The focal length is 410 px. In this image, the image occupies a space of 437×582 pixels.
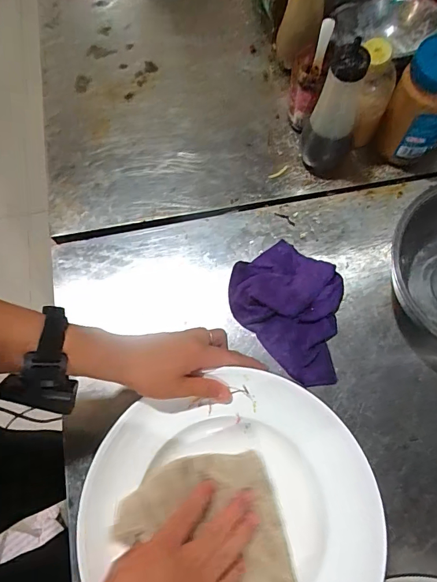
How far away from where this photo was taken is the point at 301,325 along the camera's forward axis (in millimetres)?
593

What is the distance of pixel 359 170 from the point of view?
0.673 metres

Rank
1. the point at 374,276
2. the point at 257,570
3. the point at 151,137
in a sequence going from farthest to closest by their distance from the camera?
the point at 151,137 → the point at 374,276 → the point at 257,570

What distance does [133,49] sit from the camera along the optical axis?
765mm

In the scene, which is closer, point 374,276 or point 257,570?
point 257,570

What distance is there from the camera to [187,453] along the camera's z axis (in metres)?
0.464

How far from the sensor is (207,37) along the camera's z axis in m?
0.788

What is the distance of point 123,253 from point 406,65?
480 millimetres

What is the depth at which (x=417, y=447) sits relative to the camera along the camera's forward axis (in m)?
0.553

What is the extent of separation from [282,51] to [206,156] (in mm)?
236

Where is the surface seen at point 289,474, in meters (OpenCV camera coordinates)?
(0.078, 0.201, 0.452)

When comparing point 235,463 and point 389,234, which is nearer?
point 235,463

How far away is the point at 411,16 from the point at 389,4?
4.5cm

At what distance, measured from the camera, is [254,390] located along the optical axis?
46.1 cm

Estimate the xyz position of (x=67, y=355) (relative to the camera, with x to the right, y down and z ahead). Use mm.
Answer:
(-136, 59, 374)

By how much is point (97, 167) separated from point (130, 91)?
17.5 cm

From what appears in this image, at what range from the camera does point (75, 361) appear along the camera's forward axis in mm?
379

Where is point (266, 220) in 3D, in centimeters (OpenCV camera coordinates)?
(7.6, -11.2, 65.6)

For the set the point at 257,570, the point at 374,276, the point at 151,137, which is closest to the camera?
the point at 257,570

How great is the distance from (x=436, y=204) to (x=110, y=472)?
0.538m

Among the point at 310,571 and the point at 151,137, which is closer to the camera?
the point at 310,571

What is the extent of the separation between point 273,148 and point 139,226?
0.259 metres

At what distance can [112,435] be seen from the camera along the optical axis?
0.447 metres
